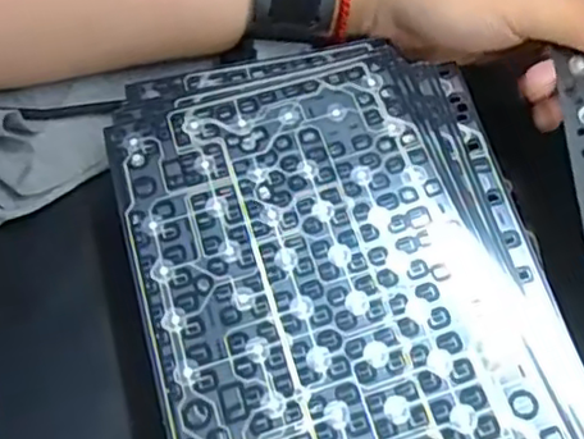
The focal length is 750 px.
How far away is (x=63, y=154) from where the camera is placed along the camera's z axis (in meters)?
0.352

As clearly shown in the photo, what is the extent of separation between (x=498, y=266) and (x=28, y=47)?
0.230 meters

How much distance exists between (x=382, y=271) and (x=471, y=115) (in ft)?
0.268

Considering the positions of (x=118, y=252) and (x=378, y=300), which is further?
(x=118, y=252)

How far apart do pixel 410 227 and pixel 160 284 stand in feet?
0.308

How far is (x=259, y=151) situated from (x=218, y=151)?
0.054 ft

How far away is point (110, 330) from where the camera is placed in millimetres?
331

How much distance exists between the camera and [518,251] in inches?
10.95

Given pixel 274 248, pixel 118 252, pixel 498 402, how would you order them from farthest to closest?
pixel 118 252 → pixel 274 248 → pixel 498 402

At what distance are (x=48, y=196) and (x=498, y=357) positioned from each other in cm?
20.6

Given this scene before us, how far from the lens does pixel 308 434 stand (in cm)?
25.4

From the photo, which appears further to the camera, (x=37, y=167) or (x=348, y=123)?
(x=37, y=167)

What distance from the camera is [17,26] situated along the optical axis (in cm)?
33.2

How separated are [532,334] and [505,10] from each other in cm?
12.7

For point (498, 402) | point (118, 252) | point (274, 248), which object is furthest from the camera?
point (118, 252)

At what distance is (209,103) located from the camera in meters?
0.311

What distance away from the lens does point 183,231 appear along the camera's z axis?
0.936ft

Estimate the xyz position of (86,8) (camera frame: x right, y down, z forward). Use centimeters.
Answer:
(-9.2, -9.5, 32.9)

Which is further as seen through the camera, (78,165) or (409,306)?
(78,165)

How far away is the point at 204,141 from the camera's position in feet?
0.989

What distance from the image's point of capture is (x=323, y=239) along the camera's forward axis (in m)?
0.283

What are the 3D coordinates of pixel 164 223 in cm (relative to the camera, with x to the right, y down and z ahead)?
(-4.8, 0.1, 28.7)

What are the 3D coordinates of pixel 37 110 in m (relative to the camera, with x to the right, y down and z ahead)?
(-0.122, -0.053, 0.359)
